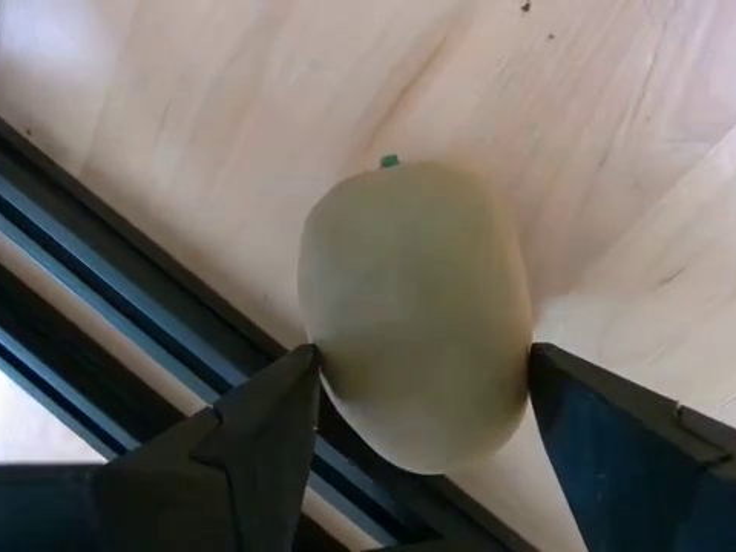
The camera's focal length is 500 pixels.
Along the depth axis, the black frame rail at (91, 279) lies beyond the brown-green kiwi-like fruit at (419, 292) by 5.9 cm.
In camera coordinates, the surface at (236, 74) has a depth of 13.4 cm.
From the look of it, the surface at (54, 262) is 15.5 cm from the camera.
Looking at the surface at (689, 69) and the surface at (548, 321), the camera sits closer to the surface at (689, 69).
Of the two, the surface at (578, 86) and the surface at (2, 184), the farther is the surface at (2, 184).
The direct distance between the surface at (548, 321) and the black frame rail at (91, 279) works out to 13.7 cm.
